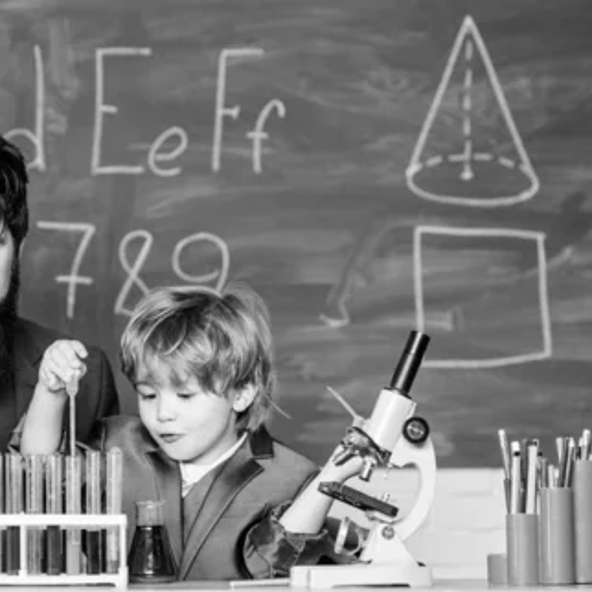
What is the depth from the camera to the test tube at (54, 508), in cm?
212.5
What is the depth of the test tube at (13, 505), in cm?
212.9
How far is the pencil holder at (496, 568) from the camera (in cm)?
228.9
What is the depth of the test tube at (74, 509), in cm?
211.9
